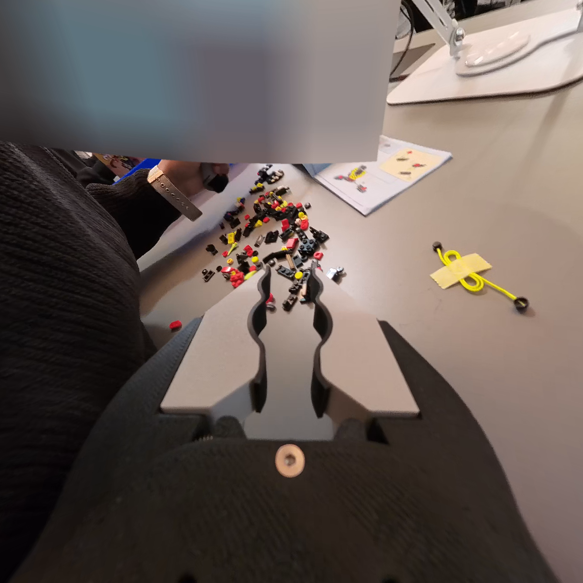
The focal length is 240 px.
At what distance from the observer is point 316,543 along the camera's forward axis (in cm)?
4.0

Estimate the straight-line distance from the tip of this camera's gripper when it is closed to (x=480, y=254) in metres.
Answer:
0.139

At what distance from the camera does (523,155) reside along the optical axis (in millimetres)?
209

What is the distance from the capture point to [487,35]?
34.8cm

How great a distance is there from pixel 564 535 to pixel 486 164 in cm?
25.4

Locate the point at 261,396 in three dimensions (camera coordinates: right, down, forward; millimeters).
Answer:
(-9, 33, 76)

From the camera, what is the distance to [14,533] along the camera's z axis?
10.7 centimetres

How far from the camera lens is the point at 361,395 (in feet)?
0.219

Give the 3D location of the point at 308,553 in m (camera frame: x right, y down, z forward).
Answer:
(0.003, 0.042, 0.039)

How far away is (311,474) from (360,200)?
0.268 m

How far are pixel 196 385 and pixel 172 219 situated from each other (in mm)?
387

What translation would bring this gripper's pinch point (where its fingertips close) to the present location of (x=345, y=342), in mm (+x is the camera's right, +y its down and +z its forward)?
(18, 32, -69)

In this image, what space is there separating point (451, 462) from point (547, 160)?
0.863 feet

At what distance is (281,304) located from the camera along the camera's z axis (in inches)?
9.31

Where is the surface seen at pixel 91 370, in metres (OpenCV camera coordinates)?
(-0.127, 0.050, 0.155)

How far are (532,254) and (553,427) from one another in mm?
106

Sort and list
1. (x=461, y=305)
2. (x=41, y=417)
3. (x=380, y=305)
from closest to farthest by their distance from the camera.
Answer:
(x=41, y=417) < (x=461, y=305) < (x=380, y=305)

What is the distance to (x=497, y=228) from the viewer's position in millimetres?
182

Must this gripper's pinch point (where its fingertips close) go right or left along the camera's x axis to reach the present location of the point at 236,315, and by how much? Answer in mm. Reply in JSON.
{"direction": "left", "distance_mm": 21}

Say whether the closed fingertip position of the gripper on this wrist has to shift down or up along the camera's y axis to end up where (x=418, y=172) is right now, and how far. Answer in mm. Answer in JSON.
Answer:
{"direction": "up", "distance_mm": 109}

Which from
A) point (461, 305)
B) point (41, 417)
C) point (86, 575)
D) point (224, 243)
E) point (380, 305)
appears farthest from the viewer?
point (224, 243)

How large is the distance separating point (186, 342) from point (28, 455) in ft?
0.370

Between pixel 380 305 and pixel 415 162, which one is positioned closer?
pixel 380 305

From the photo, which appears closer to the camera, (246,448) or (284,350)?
(246,448)

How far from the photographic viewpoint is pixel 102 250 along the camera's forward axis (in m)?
0.190

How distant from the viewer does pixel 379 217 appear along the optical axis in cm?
24.5

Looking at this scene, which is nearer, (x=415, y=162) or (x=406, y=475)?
(x=406, y=475)
